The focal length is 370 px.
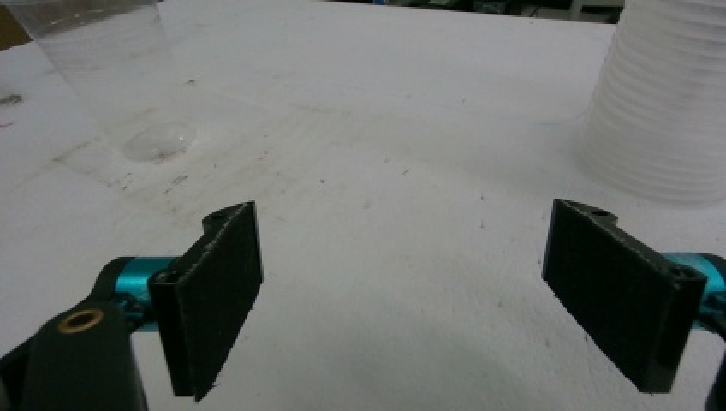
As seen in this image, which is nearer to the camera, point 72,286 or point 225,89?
point 72,286

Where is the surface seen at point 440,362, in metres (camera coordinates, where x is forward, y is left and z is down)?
(0.122, -0.026, 0.051)

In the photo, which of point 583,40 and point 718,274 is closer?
point 718,274

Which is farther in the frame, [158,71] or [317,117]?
[317,117]

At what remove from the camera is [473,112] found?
23.6 cm

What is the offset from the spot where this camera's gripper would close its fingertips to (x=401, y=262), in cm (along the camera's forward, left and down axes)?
(4.0, -0.7, 1.5)

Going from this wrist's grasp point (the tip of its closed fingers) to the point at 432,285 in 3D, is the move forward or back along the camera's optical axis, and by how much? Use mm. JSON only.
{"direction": "forward", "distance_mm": 31}

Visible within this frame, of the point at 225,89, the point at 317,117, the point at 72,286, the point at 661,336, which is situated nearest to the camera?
the point at 661,336

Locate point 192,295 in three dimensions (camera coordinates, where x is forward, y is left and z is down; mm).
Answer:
(66, 30, 16)

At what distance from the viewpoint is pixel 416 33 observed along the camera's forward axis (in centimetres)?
35.2

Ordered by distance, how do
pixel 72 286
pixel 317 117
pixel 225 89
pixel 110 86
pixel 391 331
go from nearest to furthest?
1. pixel 391 331
2. pixel 72 286
3. pixel 110 86
4. pixel 317 117
5. pixel 225 89

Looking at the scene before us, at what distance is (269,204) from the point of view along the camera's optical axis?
7.31 inches

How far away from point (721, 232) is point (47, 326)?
21.6cm

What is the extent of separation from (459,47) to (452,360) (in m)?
0.28

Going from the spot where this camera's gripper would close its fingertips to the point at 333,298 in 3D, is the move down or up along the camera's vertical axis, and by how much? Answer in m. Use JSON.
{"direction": "down", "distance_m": 0.027}

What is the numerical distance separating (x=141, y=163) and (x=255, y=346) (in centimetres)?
15.4

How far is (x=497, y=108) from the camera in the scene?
0.774 feet

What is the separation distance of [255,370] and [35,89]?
368 millimetres

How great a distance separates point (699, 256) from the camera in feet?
0.24

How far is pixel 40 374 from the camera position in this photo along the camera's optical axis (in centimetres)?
4.8

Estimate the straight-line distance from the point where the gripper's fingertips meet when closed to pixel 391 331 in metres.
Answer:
0.04

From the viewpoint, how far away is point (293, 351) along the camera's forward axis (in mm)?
128

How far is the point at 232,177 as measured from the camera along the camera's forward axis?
0.21 meters

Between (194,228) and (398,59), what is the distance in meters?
0.22

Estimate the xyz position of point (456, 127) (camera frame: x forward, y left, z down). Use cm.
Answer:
(22.4, -5.7, -4.8)

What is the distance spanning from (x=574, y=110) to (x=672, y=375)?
0.20 m

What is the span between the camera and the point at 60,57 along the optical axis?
178mm
